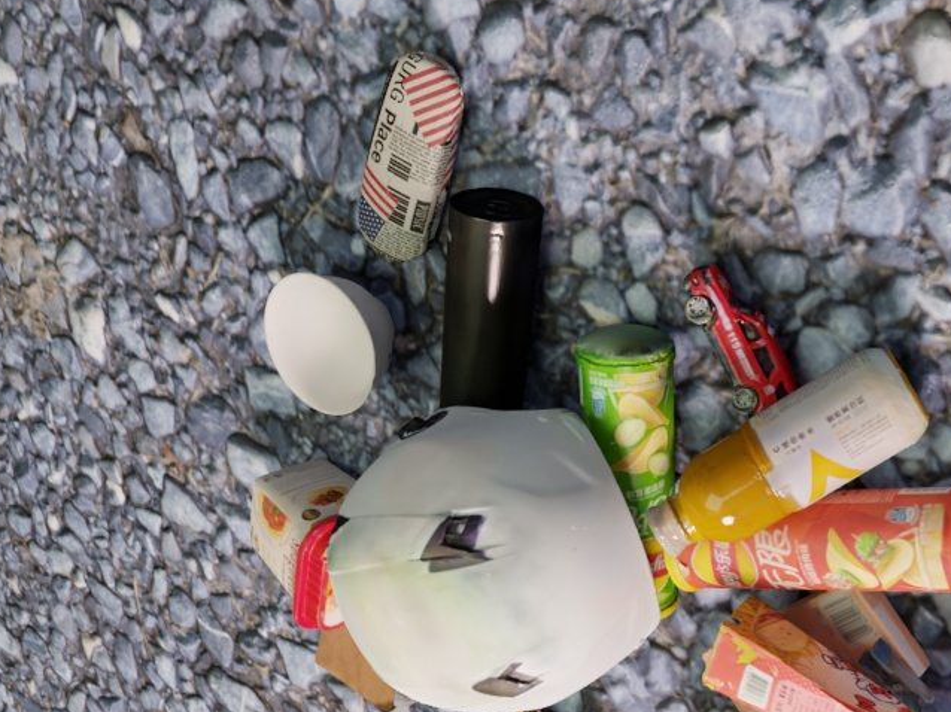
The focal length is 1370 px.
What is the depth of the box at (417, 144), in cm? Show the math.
Edge pixels: (435, 56), (388, 259)
Actual size across the line of sight ≈ 15.5 cm
Apparent size = sqrt((435 - 388)^2 + (259 - 56)^2) = 208 px
Depth = focal length * actual size / apparent size = 1370 * 15.5 / 208 = 102.1 cm
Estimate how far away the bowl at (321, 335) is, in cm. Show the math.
Edge pixels: (328, 276), (329, 415)
Actual size across the line of sight ≈ 11.3 cm
Apparent size = sqrt((329 - 328)^2 + (415 - 276)^2) = 139 px
Depth = focal length * actual size / apparent size = 1370 * 11.3 / 139 = 111.4 cm
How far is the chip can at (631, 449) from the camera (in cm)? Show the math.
Edge pixels: (659, 330), (663, 619)
Actual size across the line of sight ≈ 21.1 cm
Apparent size = sqrt((663 - 659)^2 + (619 - 330)^2) = 289 px
Depth = focal length * actual size / apparent size = 1370 * 21.1 / 289 = 100.0 cm
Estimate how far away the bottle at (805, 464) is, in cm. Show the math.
Edge pixels: (654, 535), (910, 382)
Actual size across the line of sight ≈ 19.2 cm
Apparent size = sqrt((910 - 654)^2 + (535 - 382)^2) = 298 px
Depth = focal length * actual size / apparent size = 1370 * 19.2 / 298 = 88.3 cm
